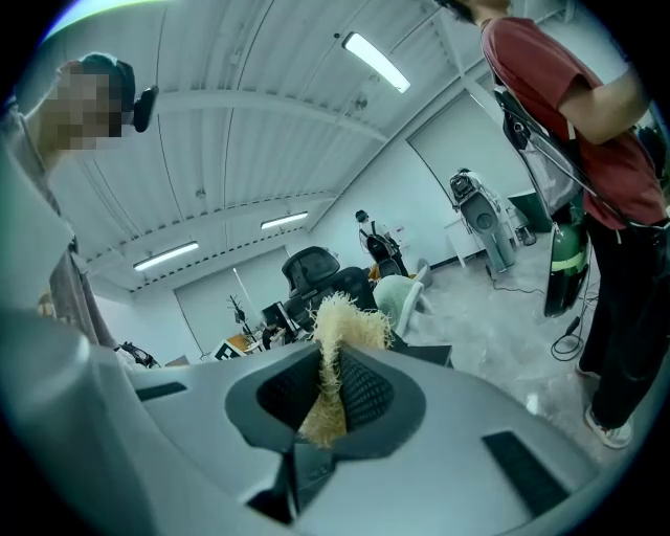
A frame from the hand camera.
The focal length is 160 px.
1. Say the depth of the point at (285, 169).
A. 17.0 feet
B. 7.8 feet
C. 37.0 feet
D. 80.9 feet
B.
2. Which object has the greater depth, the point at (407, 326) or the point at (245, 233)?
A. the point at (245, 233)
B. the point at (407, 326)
A.
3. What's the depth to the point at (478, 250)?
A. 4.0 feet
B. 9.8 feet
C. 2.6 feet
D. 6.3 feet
D.
